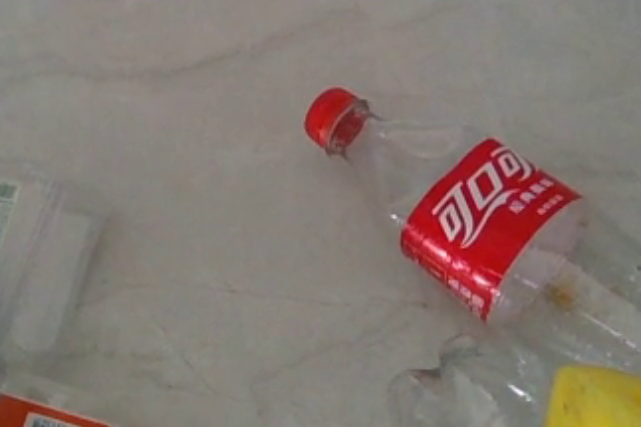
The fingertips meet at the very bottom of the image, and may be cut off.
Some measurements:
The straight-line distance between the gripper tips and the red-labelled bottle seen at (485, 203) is 23 cm.
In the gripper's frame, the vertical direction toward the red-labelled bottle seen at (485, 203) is down.
